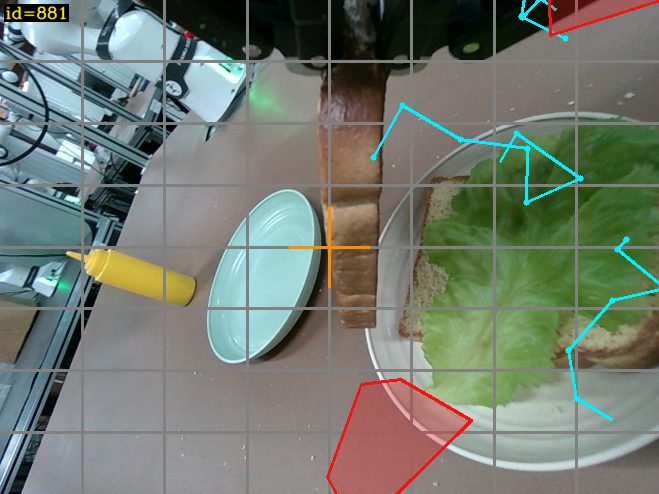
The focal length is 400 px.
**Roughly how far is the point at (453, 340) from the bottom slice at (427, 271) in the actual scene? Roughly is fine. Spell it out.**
Five centimetres.

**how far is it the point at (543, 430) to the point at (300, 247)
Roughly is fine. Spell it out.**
Twenty-nine centimetres.

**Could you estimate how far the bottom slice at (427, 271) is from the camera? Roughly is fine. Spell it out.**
Twenty-six centimetres.

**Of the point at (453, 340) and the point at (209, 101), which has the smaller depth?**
The point at (453, 340).

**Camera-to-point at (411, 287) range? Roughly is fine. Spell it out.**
Twenty-seven centimetres.

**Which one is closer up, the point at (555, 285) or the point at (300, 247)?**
The point at (555, 285).

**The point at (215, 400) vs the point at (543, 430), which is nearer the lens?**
The point at (543, 430).

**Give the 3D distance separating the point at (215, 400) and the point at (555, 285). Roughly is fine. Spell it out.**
Thirty-nine centimetres.

